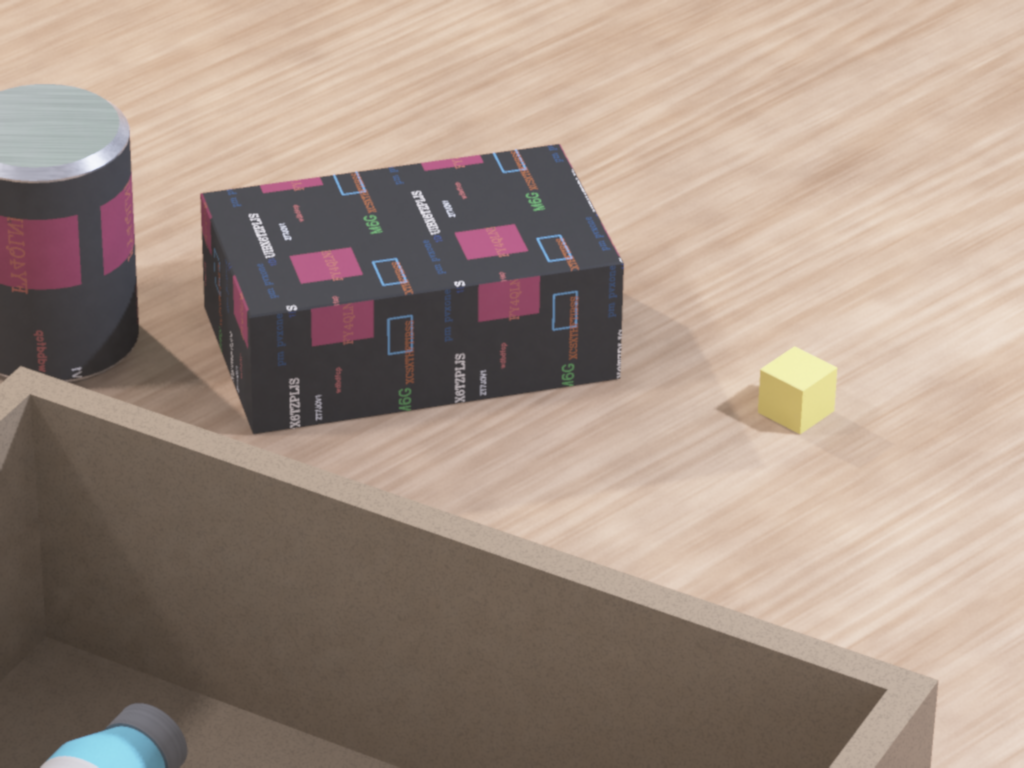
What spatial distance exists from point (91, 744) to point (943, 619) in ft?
1.165

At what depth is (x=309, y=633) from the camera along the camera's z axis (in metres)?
1.575

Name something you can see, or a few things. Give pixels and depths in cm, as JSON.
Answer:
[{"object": "box", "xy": [410, 287], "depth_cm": 174.9}]

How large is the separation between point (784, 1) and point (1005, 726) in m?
0.553

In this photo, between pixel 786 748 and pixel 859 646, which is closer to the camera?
pixel 786 748

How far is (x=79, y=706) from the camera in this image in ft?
5.301

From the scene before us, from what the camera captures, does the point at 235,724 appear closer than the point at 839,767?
No

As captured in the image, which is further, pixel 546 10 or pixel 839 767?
pixel 546 10

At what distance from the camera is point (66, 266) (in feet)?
5.759

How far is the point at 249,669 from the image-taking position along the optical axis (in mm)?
1602

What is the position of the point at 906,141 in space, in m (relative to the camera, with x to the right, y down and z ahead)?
(0.184, -0.113, 1.961)

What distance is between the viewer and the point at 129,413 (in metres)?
1.573

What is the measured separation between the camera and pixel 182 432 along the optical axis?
5.129ft

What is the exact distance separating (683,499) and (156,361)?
0.243 meters

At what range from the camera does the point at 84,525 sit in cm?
160.5

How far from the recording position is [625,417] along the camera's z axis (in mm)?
1779

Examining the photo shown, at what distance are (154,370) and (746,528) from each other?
27.1 cm

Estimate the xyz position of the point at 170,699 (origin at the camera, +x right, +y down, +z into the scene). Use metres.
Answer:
(-0.131, 0.121, 1.620)
